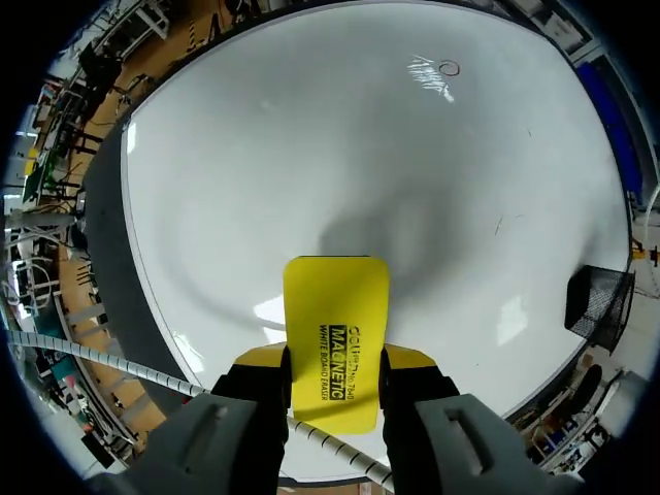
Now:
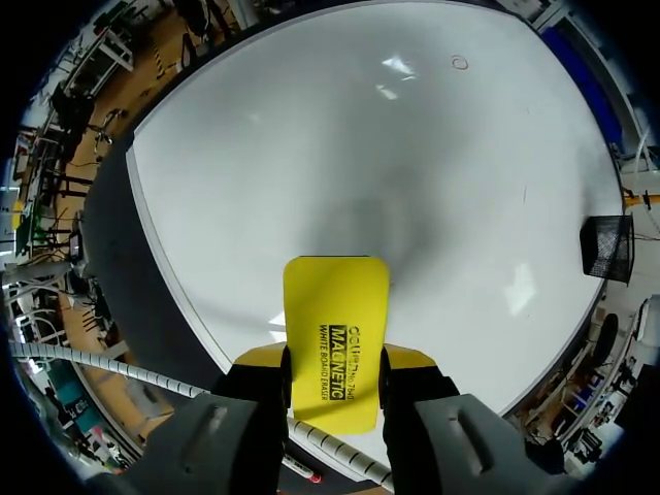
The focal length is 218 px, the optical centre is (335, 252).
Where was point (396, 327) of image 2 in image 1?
hidden
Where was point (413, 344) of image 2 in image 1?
hidden
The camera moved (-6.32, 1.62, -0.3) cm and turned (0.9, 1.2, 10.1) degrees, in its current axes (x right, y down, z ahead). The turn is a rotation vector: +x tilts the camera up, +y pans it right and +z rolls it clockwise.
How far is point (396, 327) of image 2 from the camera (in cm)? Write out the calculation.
Same point in image 1: hidden, so can't triangulate
Estimated depth ≈ 16.3 cm
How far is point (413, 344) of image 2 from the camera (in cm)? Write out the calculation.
Same point in image 1: hidden, so can't triangulate
Estimated depth ≈ 16.4 cm
